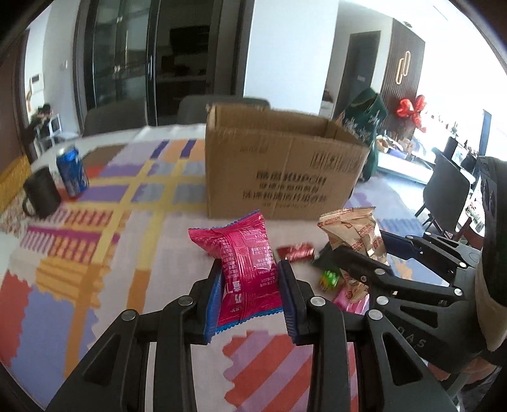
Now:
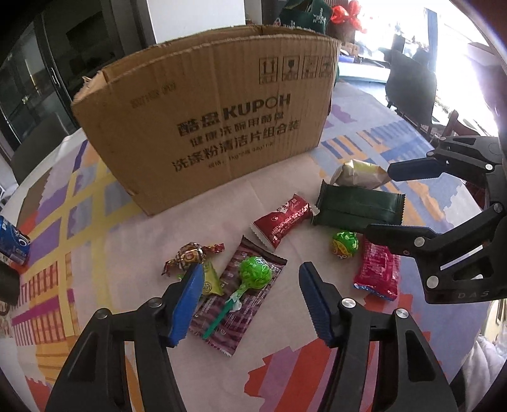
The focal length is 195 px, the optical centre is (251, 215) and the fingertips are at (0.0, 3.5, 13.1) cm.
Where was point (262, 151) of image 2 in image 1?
[297, 209]
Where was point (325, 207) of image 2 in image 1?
[324, 256]
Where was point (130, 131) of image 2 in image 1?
[232, 163]
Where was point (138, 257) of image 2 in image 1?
[190, 239]
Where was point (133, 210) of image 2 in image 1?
[198, 209]
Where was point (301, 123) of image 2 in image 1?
[328, 199]
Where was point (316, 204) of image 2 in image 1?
[319, 252]
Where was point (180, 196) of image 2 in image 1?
[235, 215]
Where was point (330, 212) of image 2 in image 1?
[326, 260]
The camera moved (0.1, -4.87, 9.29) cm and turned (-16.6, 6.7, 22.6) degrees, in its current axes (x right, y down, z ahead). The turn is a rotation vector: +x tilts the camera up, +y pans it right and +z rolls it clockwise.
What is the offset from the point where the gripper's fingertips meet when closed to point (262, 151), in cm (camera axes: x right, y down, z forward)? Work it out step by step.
In image 1: (297, 209)
Lens distortion: too large to triangulate
Estimated depth ≈ 20.1 cm
Right of the camera ≈ 1.2 cm
Down from the camera ≈ -6.8 cm
From the fingertips = (right, down, depth) - fingertips = (1.2, -6.8, 20.1) - (0.0, 3.5, 13.1) = (1.2, -10.3, 7.0) cm
Is that point where the fingertips would close? no
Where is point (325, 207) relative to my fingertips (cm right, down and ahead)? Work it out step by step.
In image 1: (324, 256)
Lens distortion: small
Corrected for the turn = (324, 256) rotated by (16.6, -6.7, -22.6) degrees = (298, 174)
Disparity in y = 174 - 207 = -33 px
Pixels from centre = 174 - 215 = -41 px
Depth = (focal length · move down - pixels from centre · move ahead) / disparity = (195 · (-4.87) - (-41) · 9.29) / (-33) = (-949.65 - (-380.89)) / (-33) = -568.76 / (-33) = 17.2 cm
Right of the camera ≈ 6.9 cm
Down from the camera ≈ -0.8 cm
From the fingertips = (right, down, depth) - fingertips = (6.9, -0.8, 17.2) - (0.0, 3.5, 13.1) = (6.9, -4.3, 4.1) cm
Is that point where the fingertips would close? no
